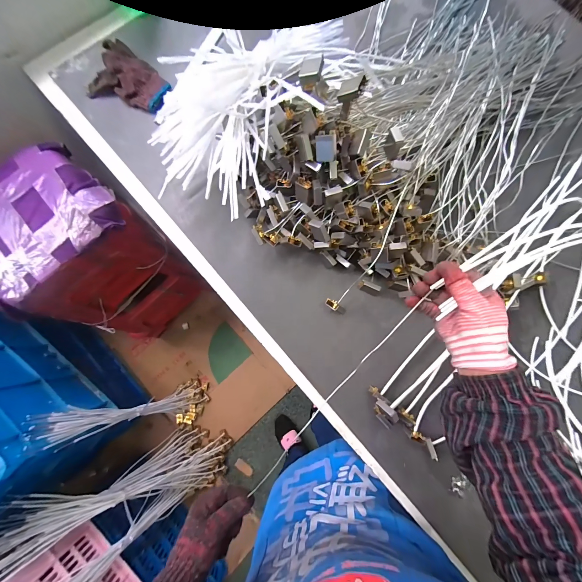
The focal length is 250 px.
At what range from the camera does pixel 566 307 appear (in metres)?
0.47

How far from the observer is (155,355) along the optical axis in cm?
120.7

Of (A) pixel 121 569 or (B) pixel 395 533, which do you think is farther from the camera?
(A) pixel 121 569

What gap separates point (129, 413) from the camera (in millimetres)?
755

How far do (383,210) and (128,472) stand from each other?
113.0 cm

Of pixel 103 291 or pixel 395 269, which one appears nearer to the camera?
pixel 395 269

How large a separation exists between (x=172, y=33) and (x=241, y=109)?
36.9 centimetres

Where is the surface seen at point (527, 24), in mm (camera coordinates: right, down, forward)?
(529, -595, 558)

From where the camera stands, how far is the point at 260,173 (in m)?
0.47

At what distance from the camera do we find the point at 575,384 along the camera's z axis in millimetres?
453

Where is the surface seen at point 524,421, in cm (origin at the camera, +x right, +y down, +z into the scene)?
(23.5, 13.2, 25.1)

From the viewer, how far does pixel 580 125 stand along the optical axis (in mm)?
525

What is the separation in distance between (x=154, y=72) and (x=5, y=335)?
33.61 inches

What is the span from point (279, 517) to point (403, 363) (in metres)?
0.43

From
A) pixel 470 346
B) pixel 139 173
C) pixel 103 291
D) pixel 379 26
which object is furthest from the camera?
pixel 103 291

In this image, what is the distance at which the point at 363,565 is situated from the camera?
0.790ft

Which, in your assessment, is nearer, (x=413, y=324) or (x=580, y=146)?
(x=413, y=324)

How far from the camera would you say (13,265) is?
53.6cm

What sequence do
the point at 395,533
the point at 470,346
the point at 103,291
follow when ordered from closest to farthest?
the point at 470,346, the point at 395,533, the point at 103,291

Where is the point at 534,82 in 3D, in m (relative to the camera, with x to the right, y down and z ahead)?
(0.476, -0.408, 0.488)

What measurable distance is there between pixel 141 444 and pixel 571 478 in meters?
1.54

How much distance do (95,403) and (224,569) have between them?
83.5cm

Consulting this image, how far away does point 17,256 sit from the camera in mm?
538
